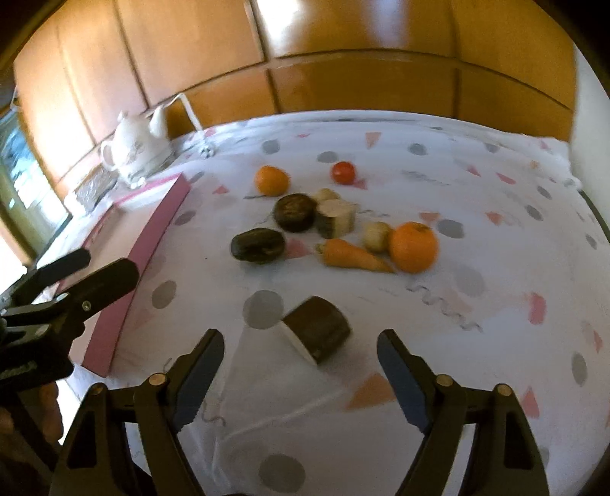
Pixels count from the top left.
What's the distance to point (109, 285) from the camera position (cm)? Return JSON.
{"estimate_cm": 8.6}
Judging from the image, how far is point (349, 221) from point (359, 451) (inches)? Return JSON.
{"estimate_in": 6.9}
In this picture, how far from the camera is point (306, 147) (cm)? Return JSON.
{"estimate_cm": 33.3}
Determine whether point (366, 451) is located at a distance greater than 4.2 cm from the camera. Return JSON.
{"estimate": true}
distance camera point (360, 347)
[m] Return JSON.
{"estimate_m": 0.138}
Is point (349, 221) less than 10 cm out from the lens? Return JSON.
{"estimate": false}
